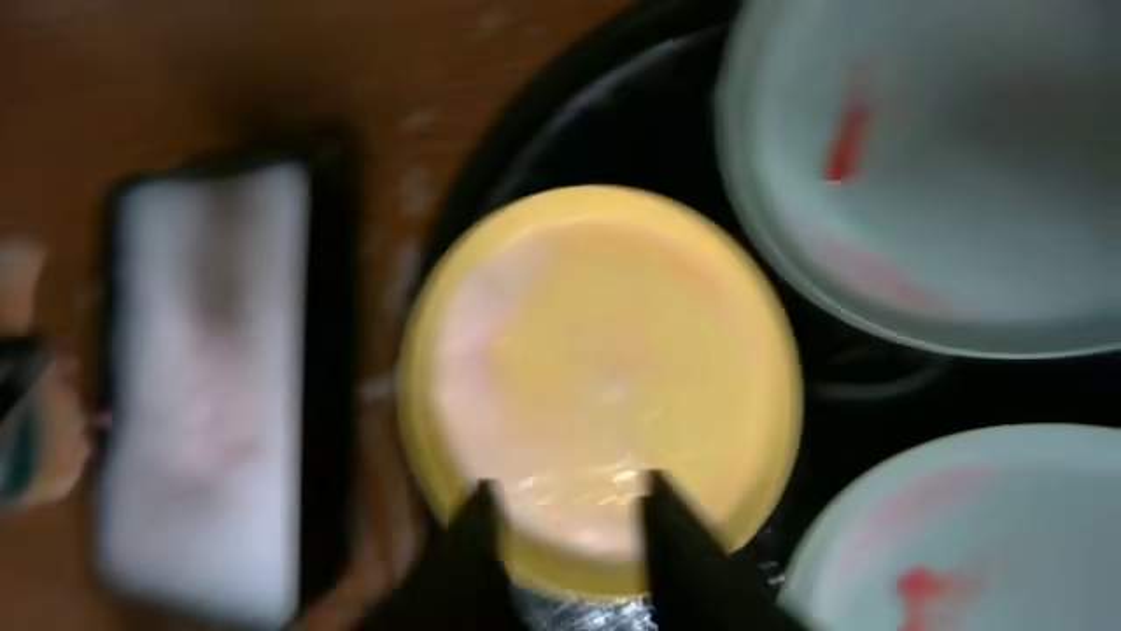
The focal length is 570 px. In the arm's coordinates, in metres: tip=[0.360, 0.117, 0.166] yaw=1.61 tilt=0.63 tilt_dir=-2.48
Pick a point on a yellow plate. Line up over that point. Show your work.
Yellow plate: at (547, 568)
Spot straight below the gripper: (707, 420)
Gap right in the picture ≈ -0.073 m
Gap up in the picture ≈ -0.072 m
Picture right, in the arm's axes = (cos(yaw), sin(yaw)) = (cos(1.61), sin(1.61)) = (-0.039, 0.999)
Picture up, in the arm's axes = (-sin(yaw), cos(yaw)) = (-0.999, -0.039)
Move = gap right × picture right + gap up × picture up = -0.073 × (-0.039, 0.999) + (-0.072) × (-0.999, -0.039) = (0.075, -0.070) m
Target = tip + move = (0.360, 0.117) + (0.075, -0.070) = (0.435, 0.047) m
Distance to move = √(0.075² + (-0.070)²) = 0.103 m
Already lined up (within 0.02 m)? 0.103 ≥ 0.02, so no
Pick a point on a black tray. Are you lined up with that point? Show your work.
Black tray: at (605, 123)
Spot straight below the gripper: (707, 420)
Gap right in the picture ≈ -0.046 m
Gap up in the picture ≈ 0.138 m
Picture right, in the arm's axes = (cos(yaw), sin(yaw)) = (cos(1.61), sin(1.61)) = (-0.039, 0.999)
Picture up, in the arm's axes = (-sin(yaw), cos(yaw)) = (-0.999, -0.039)
Move = gap right × picture right + gap up × picture up = -0.046 × (-0.039, 0.999) + 0.138 × (-0.999, -0.039) = (-0.136, -0.051) m
Target = tip + move = (0.360, 0.117) + (-0.136, -0.051) = (0.224, 0.066) m
Distance to move = √((-0.136)² + (-0.051)²) = 0.145 m
Lined up (within 0.02 m)? 0.145 ≥ 0.02, so no
